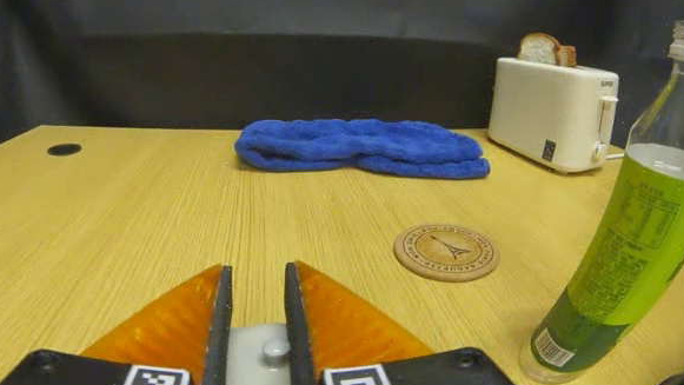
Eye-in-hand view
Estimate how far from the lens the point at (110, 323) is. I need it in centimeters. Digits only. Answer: 18.8
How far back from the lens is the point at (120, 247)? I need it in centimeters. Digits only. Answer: 26.5
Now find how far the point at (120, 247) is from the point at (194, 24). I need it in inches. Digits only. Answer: 17.8
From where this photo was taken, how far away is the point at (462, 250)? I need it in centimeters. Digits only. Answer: 30.6
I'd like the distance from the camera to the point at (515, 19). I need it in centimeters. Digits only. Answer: 56.4
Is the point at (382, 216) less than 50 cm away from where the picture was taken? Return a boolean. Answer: true
